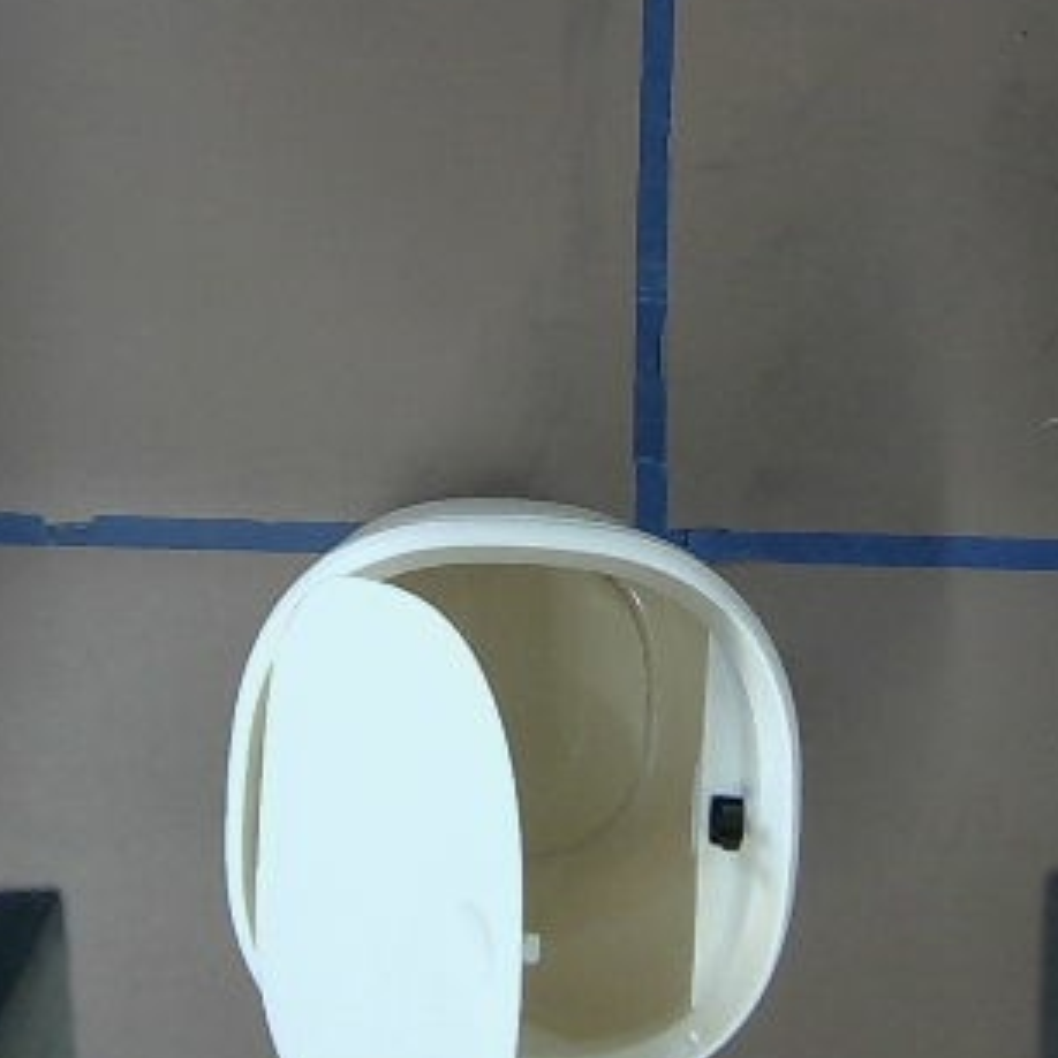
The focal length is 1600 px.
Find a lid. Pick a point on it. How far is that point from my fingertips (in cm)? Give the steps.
Where the fingertips would meet: pixel (547, 925), depth ≈ 16.0 cm
Lid: pixel (392, 942), depth ≈ 37.0 cm
Ahead = object depth - fingertip depth = 37.0 - 16.0 = 21.0 cm
Right of the fingertips ≈ -2.2 cm
Down from the fingertips ≈ 8.3 cm
Straight-line distance = √(ahead² + right² + down²) = √(21.0² + (-2.2)² + 8.3²) = 22.7 cm
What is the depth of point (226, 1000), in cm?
49.6
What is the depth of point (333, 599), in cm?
36.8
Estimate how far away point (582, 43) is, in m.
0.501
